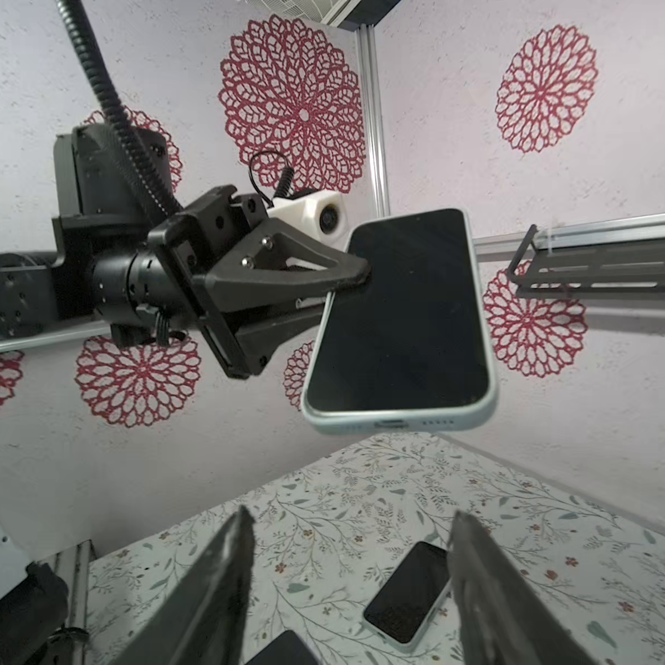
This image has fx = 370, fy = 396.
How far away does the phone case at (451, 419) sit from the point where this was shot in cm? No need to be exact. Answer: 12
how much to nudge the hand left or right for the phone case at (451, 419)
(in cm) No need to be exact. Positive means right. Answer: +3
